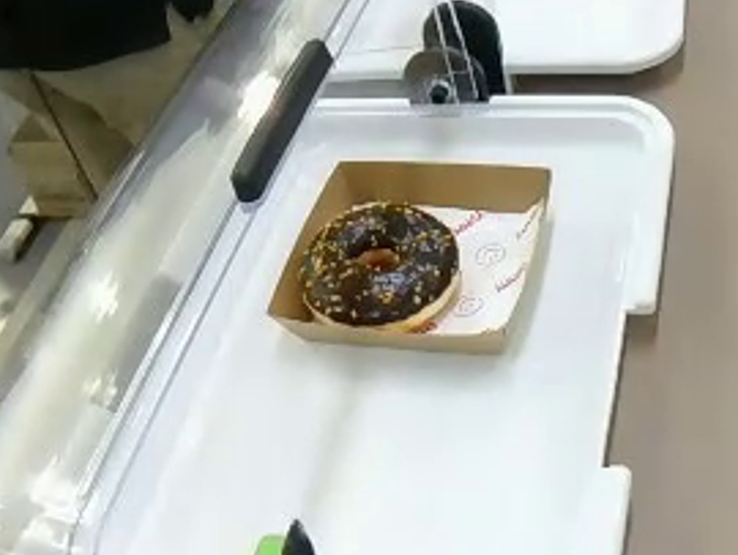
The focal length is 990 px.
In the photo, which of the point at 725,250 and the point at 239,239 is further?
the point at 725,250

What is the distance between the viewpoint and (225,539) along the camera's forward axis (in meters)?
0.499

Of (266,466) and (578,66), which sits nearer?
(266,466)

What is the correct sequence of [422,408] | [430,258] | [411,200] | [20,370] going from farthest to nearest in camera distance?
1. [411,200]
2. [430,258]
3. [422,408]
4. [20,370]

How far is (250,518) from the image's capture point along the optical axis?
50.4 centimetres

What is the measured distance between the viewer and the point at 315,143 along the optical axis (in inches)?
27.14

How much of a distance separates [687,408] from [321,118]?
1.112 feet

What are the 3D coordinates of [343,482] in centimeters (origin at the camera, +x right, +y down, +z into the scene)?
(-1.5, 10.5, 50.2)

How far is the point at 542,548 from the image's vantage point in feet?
1.472

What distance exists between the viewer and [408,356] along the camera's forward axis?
0.547m

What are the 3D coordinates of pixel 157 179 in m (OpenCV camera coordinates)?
(-0.092, -0.042, 0.420)

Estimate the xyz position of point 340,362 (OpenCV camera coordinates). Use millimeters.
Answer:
(-17, 48, 558)

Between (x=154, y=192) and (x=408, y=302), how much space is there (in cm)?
18.0

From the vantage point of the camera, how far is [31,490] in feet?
1.098

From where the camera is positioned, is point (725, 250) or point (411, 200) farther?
point (411, 200)

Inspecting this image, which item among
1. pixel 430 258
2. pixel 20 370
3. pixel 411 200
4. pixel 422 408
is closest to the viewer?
pixel 20 370

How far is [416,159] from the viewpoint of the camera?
2.138 ft

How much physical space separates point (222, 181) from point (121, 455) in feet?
0.380

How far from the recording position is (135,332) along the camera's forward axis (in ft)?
1.144

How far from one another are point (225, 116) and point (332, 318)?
6.26 inches

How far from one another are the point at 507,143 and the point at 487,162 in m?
0.047

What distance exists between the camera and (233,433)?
1.785 ft

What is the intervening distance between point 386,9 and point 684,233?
1.167 ft
